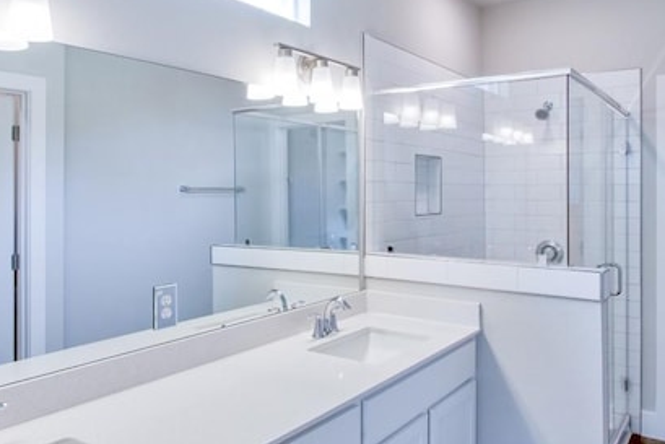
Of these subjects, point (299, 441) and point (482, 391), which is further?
point (482, 391)

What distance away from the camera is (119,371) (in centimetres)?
160

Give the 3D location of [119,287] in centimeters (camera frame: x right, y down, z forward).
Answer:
(-64, 19, 167)

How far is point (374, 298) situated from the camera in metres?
2.65

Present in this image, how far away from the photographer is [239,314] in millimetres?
2070

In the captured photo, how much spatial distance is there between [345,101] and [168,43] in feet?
3.07

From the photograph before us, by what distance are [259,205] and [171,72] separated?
61 centimetres

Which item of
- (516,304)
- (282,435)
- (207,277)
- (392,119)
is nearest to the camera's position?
(282,435)

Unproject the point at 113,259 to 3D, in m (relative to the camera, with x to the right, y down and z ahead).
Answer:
(-0.66, 0.11, 1.66)

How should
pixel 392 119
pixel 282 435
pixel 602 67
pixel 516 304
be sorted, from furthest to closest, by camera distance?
pixel 602 67 > pixel 392 119 > pixel 516 304 > pixel 282 435

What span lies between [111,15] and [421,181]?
195 cm

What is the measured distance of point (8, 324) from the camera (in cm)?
143

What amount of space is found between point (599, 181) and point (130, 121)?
94.7 inches

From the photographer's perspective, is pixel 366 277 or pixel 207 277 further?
pixel 366 277

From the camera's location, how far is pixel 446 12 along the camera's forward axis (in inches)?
135

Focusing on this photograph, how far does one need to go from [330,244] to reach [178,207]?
89 cm

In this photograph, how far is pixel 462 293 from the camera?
2.44 meters

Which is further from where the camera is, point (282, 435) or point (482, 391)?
point (482, 391)

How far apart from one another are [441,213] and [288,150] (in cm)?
126

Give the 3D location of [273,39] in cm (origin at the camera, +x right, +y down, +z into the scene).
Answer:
(-23, -72, 219)

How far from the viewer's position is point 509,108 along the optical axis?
3.47 m

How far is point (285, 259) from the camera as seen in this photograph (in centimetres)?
234

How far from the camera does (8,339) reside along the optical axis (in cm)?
143
